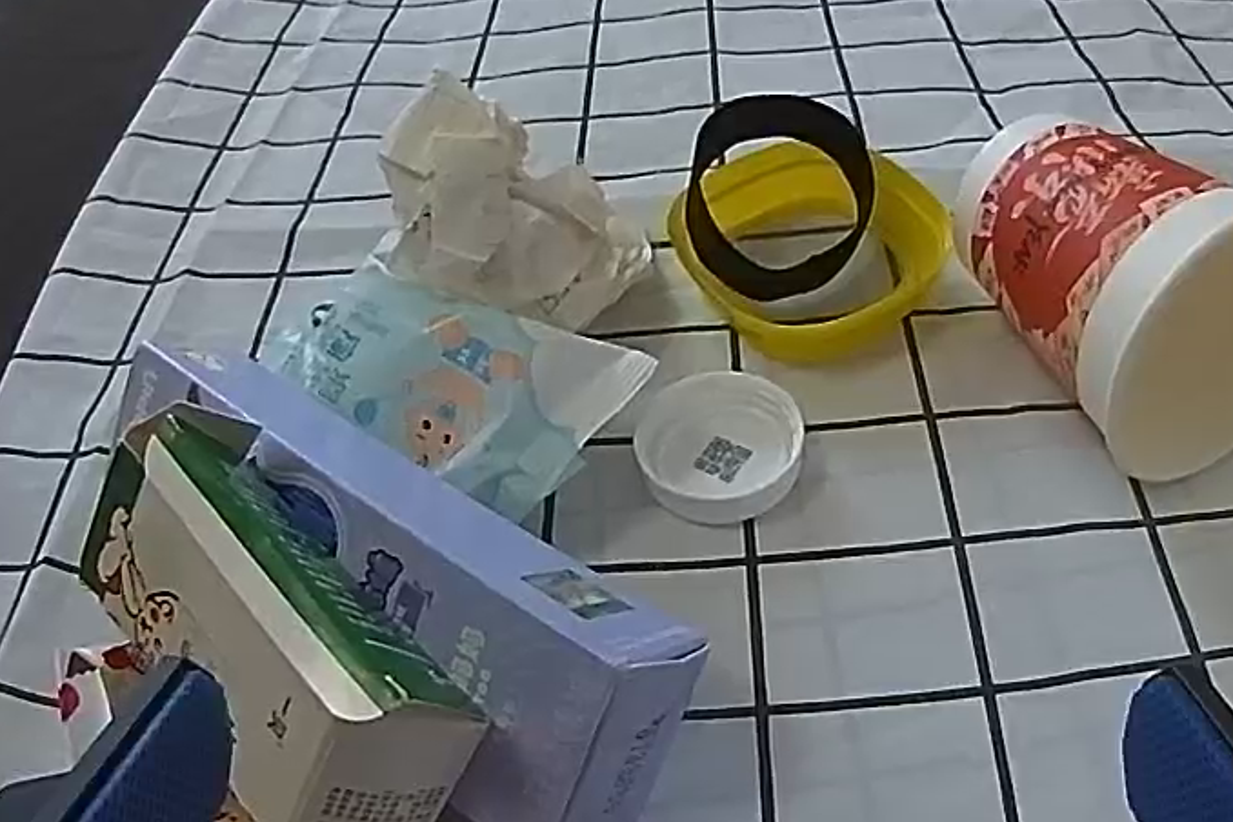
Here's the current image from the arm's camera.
From the camera's viewpoint, should the wet-wipe pack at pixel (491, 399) be moved left or right to close the sideways gap to the white cap at pixel (713, 431)?
a: left
b: right
b

Which horizontal direction in the image must a gripper holding the wet-wipe pack go to deliver it to the white cap at pixel (713, 431), right or left?
a: left
b: right
b

